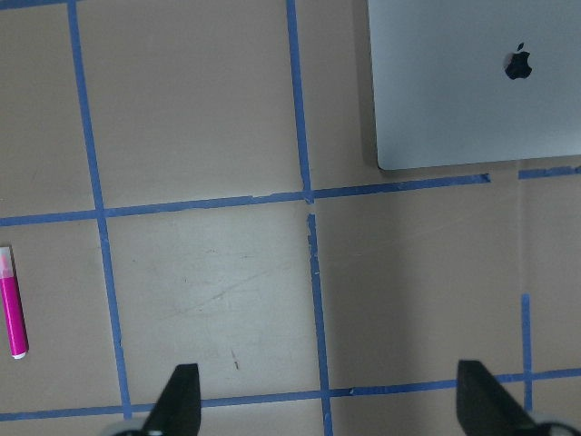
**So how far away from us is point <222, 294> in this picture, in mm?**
503 millimeters from the camera.

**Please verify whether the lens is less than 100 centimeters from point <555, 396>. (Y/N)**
Y.

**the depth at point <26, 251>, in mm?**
That's 499 millimeters.

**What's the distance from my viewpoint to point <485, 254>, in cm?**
It's about 48.9 centimeters away.

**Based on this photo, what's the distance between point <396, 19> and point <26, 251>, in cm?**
It comes to 49.4 centimeters.

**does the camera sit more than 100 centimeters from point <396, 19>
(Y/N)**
N.

